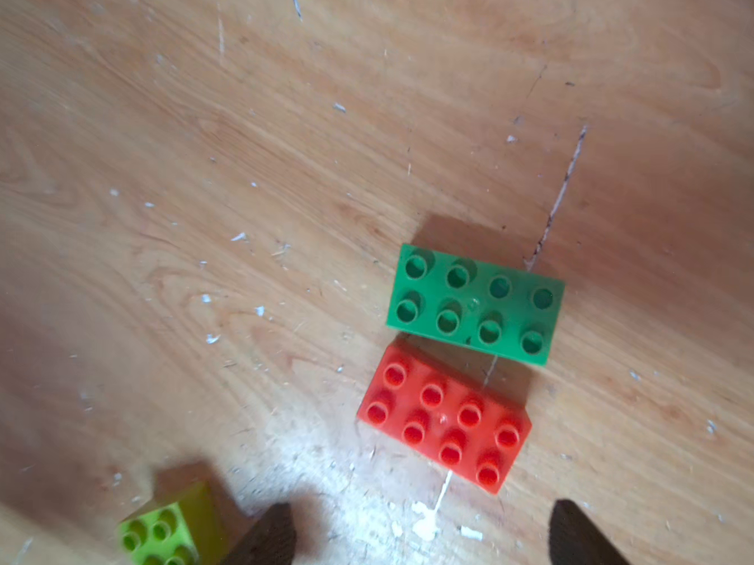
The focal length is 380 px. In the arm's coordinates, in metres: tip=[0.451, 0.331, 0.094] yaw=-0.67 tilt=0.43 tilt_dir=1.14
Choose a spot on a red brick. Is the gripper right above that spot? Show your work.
Red brick: at (444, 427)
Going straight down, the gripper lands at: (442, 441)
Gap right in the picture: about 0.000 m
Gap up in the picture: about 0.004 m
Picture right, in the arm's axes = (cos(yaw), sin(yaw)) = (cos(-0.67), sin(-0.67)) = (0.784, -0.621)
Picture up, in the arm's axes = (-sin(yaw), cos(yaw)) = (0.621, 0.784)
Move = gap right * picture right + gap up * picture up = 0.000 * (0.784, -0.621) + 0.004 * (0.621, 0.784) = (0.002, 0.003) m
New position = tip + move = (0.451, 0.331) + (0.002, 0.003) = (0.453, 0.334) m
Distance to move = sqrt(0.002^2 + 0.003^2) = 0.004 m
Lined up (within 0.02 m)? 0.004 < 0.02, so yes
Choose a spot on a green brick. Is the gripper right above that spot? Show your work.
Green brick: at (475, 304)
Going straight down, the gripper lands at: (442, 441)
Gap right in the picture: about 0.012 m
Gap up in the picture: about 0.051 m
Picture right, in the arm's axes = (cos(yaw), sin(yaw)) = (cos(-0.67), sin(-0.67)) = (0.784, -0.621)
Picture up, in the arm's axes = (-sin(yaw), cos(yaw)) = (0.621, 0.784)
Move = gap right * picture right + gap up * picture up = 0.012 * (0.784, -0.621) + 0.051 * (0.621, 0.784) = (0.041, 0.033) m
New position = tip + move = (0.451, 0.331) + (0.041, 0.033) = (0.492, 0.364) m
Distance to move = sqrt(0.041^2 + 0.033^2) = 0.053 m
Lined up (within 0.02 m)? 0.053 >= 0.02, so no
